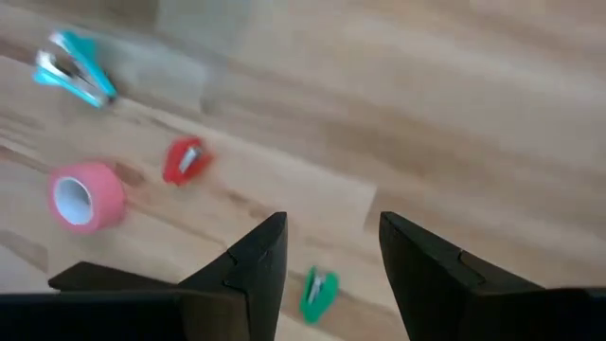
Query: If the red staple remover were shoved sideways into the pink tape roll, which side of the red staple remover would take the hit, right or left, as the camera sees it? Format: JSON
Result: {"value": "left"}
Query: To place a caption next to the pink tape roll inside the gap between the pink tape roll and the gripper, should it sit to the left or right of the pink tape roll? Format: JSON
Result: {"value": "right"}
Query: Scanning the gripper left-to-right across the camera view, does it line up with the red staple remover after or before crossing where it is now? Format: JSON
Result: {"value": "before"}
